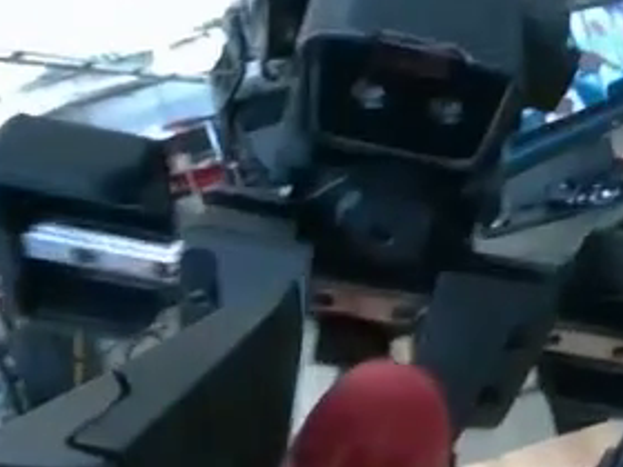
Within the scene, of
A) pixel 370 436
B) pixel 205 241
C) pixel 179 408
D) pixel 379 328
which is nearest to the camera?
pixel 179 408

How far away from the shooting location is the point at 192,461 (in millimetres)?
76

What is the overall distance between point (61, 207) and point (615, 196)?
0.91m

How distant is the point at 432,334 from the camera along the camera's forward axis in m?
0.16

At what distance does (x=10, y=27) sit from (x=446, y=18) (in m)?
4.85

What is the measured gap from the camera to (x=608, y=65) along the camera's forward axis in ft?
3.33

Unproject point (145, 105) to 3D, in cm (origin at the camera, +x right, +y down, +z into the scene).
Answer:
(-97.2, -77.8, 452.3)

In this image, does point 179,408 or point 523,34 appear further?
point 523,34

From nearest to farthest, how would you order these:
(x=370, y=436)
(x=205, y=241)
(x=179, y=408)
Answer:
1. (x=179, y=408)
2. (x=370, y=436)
3. (x=205, y=241)

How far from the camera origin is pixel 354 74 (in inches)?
6.10

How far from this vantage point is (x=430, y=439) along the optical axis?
0.10 metres

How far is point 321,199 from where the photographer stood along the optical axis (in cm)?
17.9

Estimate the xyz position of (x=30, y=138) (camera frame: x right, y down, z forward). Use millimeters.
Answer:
(-63, -22, 176)

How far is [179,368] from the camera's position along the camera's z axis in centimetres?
8.0

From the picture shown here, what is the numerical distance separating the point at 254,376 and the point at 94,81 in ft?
15.46

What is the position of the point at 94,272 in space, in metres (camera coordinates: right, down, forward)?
(-0.054, 0.010, 0.197)

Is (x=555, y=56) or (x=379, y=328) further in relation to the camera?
(x=379, y=328)

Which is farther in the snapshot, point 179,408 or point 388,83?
point 388,83

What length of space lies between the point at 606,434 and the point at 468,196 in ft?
1.86

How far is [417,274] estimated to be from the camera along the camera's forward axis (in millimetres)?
182

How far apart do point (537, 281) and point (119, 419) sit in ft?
0.44

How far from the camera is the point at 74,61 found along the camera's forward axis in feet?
14.85

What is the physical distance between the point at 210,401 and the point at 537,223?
952 mm
